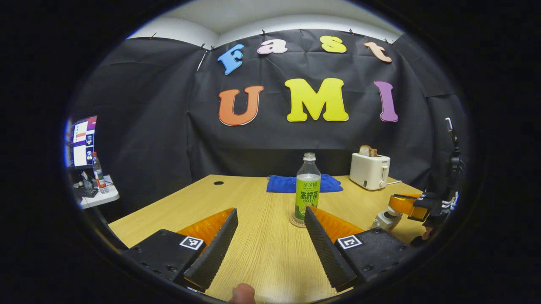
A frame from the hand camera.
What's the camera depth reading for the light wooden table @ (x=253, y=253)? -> Roughly 189mm.
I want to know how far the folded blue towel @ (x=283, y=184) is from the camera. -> Roughly 551mm.
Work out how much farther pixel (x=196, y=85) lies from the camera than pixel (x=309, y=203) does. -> Roughly 460mm.
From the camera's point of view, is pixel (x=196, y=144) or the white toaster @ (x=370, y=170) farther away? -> Pixel (x=196, y=144).
